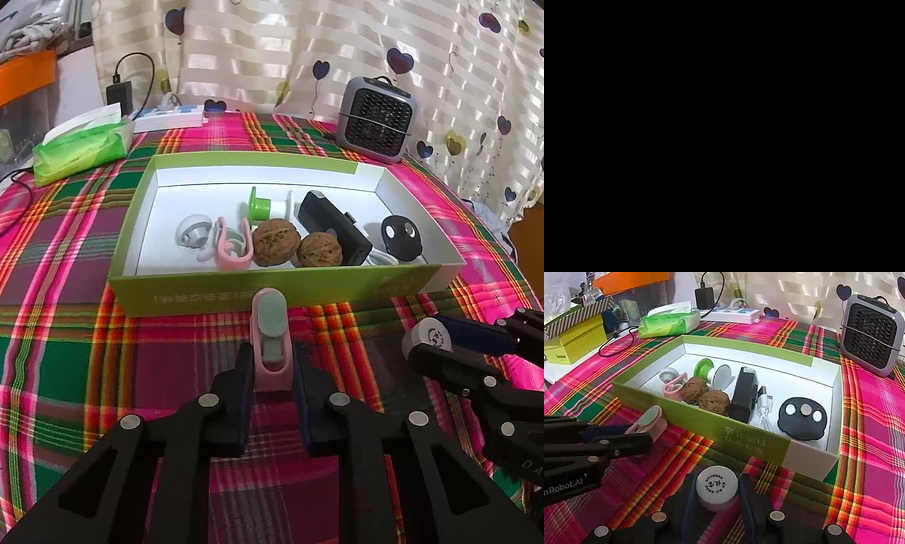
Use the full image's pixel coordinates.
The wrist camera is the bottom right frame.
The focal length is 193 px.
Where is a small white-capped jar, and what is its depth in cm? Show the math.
Pixel: (717, 487)
Edge pixels: (716, 465), (716, 511)
Span in pixels = 511 - 465 = 46 px
Actual span ≈ 3.0 cm
Distance from the camera = focal length · actual span / span in pixels = 193 · 3.0 / 46 = 12.6 cm
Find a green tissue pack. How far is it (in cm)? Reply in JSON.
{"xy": [669, 321], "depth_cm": 37.6}
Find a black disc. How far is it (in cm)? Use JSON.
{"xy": [803, 418], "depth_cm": 16.0}
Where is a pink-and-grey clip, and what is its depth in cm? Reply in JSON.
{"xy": [651, 421], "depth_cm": 16.7}
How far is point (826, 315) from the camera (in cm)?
38.1
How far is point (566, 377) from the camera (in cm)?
34.2
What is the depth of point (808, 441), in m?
0.165
